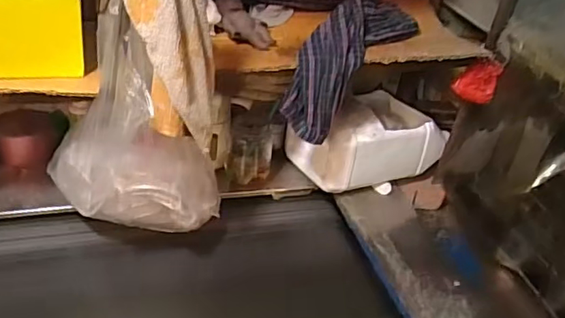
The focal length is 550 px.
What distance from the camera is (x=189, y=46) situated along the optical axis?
2.126 feet

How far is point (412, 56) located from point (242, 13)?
27.2 cm

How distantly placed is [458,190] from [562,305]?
0.29m

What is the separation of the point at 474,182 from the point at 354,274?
12.49 inches

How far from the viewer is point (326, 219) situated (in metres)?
0.98

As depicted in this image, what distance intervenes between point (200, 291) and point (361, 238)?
0.958 feet

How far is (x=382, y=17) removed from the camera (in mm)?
949

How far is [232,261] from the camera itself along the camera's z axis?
0.90 metres

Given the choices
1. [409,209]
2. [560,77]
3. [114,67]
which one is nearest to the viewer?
[114,67]

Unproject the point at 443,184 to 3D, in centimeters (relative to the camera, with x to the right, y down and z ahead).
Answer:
(31.8, 5.1, 110.1)

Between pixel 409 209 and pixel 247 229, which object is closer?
pixel 247 229

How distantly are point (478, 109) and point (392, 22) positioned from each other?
0.21 metres

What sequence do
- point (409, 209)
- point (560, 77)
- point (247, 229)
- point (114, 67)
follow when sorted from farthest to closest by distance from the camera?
point (409, 209) > point (247, 229) > point (560, 77) > point (114, 67)

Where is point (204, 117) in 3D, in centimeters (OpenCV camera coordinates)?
(-10.0, -5.3, 69.7)

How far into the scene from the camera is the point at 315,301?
2.717 ft

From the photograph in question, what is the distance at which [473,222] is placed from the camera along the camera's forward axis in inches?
42.09

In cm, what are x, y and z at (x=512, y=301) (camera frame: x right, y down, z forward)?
(40.4, 25.2, 97.5)

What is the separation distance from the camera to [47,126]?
3.342 ft

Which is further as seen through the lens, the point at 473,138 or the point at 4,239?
the point at 473,138

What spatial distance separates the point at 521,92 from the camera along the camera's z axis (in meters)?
0.88

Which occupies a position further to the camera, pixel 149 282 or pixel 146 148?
pixel 149 282

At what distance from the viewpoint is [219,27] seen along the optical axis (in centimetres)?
87.4

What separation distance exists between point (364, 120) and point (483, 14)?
26.3 cm
